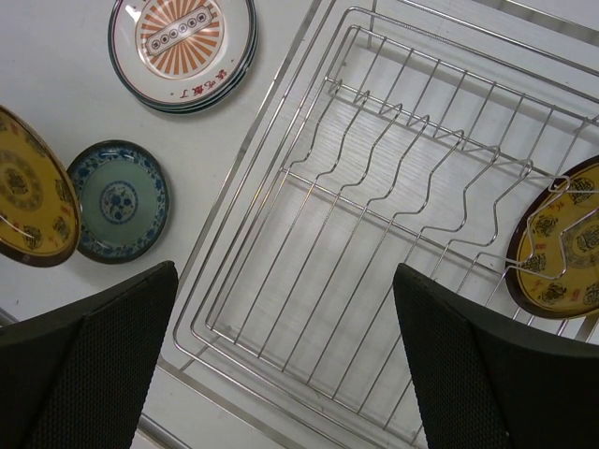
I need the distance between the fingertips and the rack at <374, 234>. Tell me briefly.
My estimate: 26.5 centimetres.
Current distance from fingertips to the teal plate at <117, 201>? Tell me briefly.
Distance is 37.8 centimetres.
